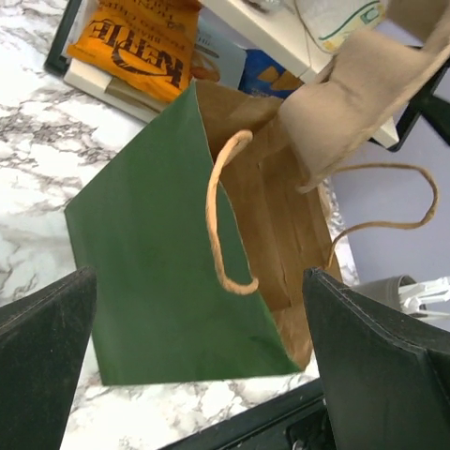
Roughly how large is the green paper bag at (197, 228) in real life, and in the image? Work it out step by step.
True size ~ 19.9 cm
Edge pixels: (170, 105), (231, 377)
Size in pixels = sqrt((231 - 170)**2 + (377 - 105)**2) = 279 px
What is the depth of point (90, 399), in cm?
39.8
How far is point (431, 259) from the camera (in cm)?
76.0
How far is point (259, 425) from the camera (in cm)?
53.4
